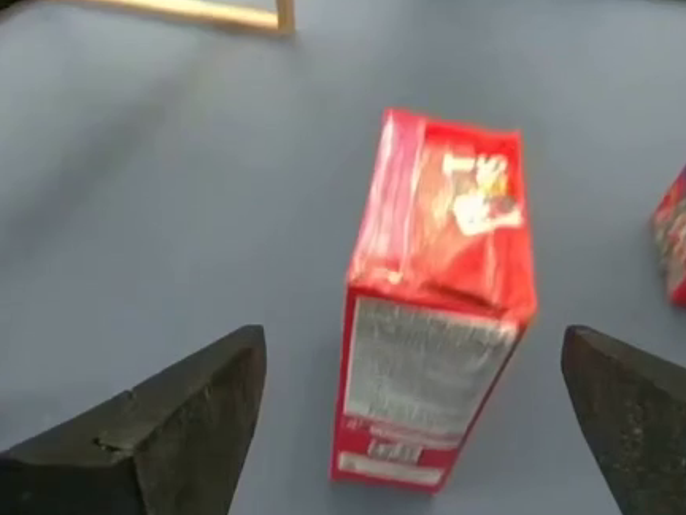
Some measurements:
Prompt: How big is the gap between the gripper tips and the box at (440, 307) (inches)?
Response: 0.4in.

